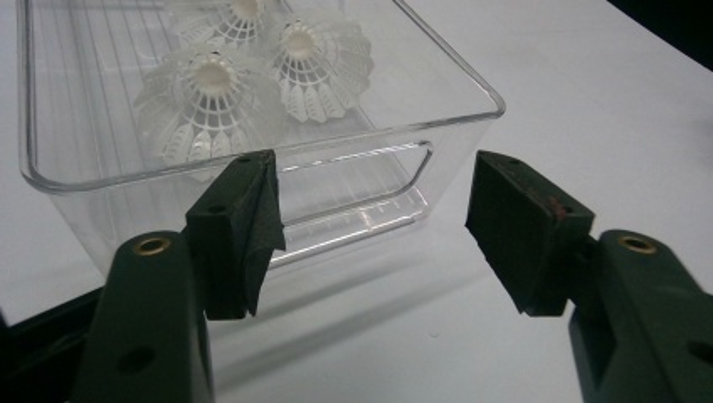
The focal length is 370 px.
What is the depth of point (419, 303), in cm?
17.0
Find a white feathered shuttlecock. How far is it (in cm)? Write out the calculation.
Position in the image: (224, 22)
Edge pixels: (172, 27), (269, 27)
Apparent span = 269 - 172 = 97 px
Physical span ~ 6.5 cm
Distance = focal length * physical span / apparent span = 370 * 6.5 / 97 = 24.8 cm
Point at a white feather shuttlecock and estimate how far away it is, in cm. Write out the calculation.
Position in the image: (320, 46)
Edge pixels: (271, 69), (371, 63)
Apparent span = sqrt((371 - 271)**2 + (69 - 63)**2) = 100 px
Physical span ~ 6.2 cm
Distance = focal length * physical span / apparent span = 370 * 6.2 / 100 = 22.9 cm
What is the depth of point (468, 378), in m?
0.155
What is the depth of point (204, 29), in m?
0.237
